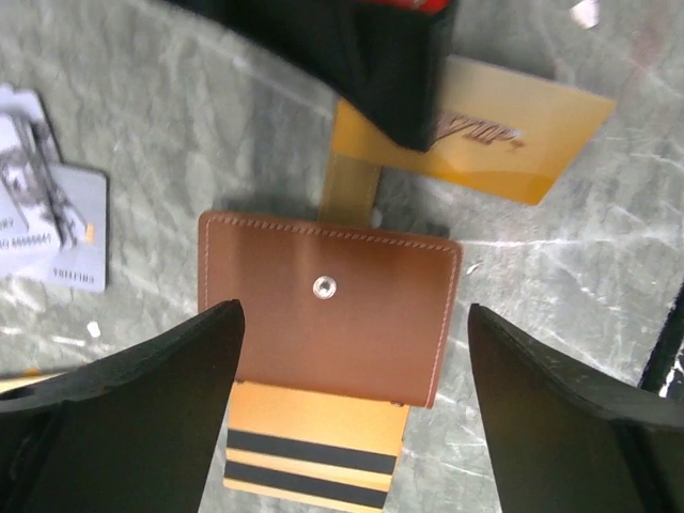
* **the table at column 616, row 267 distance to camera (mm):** 187
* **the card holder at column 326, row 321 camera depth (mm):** 192
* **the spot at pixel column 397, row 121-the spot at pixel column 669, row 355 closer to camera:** spot at pixel column 397, row 121
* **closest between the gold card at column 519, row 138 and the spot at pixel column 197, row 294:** gold card at column 519, row 138
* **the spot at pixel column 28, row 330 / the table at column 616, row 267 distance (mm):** 269
